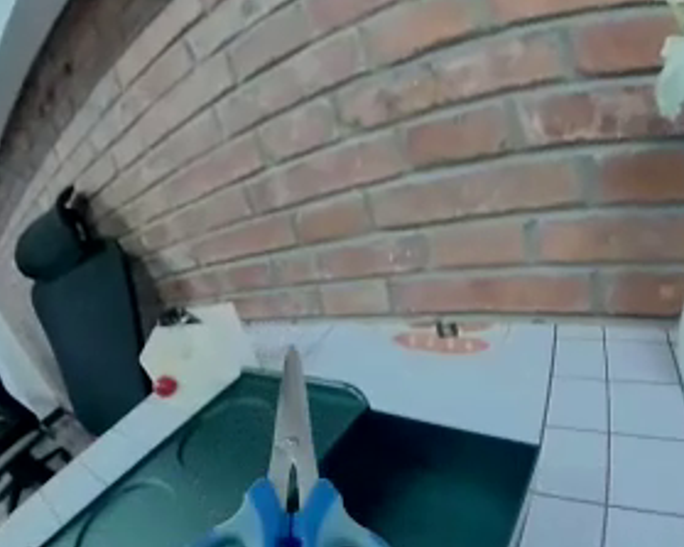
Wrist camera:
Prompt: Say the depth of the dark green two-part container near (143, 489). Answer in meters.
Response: 0.20

